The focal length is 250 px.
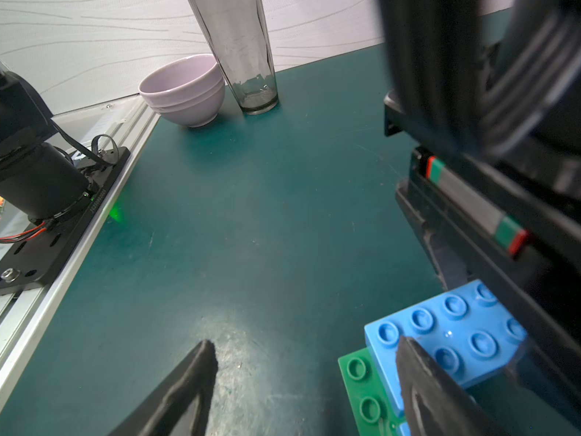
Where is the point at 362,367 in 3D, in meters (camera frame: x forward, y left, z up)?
(0.118, -0.035, -0.067)

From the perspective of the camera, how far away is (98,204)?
0.298 meters

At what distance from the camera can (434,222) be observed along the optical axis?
0.103 m

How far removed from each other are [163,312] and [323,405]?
0.135 m

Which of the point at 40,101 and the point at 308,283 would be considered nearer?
the point at 308,283

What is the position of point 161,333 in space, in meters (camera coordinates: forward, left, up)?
(0.186, 0.096, -0.080)

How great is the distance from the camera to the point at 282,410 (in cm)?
14.3

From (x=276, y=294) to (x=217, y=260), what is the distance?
0.064 metres

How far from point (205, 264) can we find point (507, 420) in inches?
8.45

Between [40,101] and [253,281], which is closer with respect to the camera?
[253,281]

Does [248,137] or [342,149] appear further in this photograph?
[248,137]

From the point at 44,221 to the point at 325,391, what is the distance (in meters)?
0.326

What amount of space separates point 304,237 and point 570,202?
0.171m

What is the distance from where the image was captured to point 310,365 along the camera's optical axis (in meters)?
0.155

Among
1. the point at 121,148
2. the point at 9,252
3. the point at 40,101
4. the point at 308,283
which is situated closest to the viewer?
the point at 308,283

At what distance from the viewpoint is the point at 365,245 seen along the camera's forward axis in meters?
0.201

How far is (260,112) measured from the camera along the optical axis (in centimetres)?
37.4

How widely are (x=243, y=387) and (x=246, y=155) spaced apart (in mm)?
235

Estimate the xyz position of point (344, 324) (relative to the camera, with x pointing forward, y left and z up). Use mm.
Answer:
(166, -36, -67)

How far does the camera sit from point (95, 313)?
0.208 meters

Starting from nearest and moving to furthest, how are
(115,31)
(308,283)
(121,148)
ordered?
(308,283) → (121,148) → (115,31)

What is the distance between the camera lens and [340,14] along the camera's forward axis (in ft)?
1.436

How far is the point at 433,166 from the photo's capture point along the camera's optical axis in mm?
90
